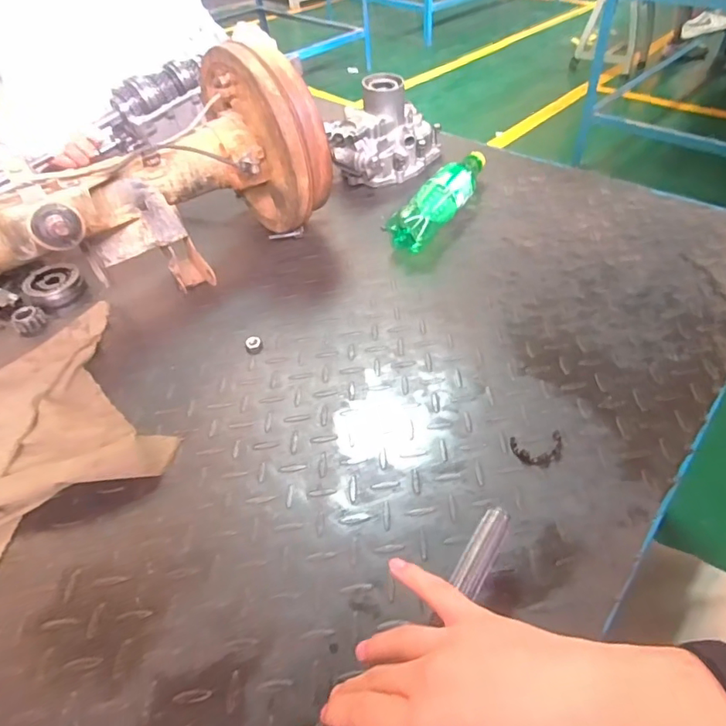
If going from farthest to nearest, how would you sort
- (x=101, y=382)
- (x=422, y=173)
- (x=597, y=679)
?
(x=422, y=173) → (x=101, y=382) → (x=597, y=679)

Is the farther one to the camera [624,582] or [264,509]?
[264,509]

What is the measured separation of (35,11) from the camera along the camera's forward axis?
94.9cm

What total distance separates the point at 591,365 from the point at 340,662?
0.357 meters

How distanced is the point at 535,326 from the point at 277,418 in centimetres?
30.2

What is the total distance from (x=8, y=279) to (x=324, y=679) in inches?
27.13

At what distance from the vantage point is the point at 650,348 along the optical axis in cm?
51.5

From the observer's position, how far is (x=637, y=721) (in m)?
0.217

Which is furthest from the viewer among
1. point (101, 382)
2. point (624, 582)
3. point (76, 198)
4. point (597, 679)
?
point (101, 382)

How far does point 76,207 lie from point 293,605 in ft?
1.401

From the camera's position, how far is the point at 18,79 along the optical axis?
39.63 inches

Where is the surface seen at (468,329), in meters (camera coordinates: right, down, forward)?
(0.121, -0.039, 0.565)

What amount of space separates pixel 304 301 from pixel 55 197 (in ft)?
0.912

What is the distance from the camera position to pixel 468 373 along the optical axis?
0.520 meters

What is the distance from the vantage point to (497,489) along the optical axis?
0.427 metres

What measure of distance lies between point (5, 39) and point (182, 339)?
0.815 meters

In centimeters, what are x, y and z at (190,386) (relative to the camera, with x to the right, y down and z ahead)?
(-18.4, 2.3, 54.7)

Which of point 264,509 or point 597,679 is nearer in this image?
point 597,679

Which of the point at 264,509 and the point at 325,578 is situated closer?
the point at 325,578

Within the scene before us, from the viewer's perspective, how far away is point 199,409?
20.66 inches

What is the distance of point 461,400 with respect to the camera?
0.498m

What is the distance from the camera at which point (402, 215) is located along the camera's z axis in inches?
25.56

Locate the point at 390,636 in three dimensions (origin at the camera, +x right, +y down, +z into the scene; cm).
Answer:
(1.7, 16.0, 30.3)
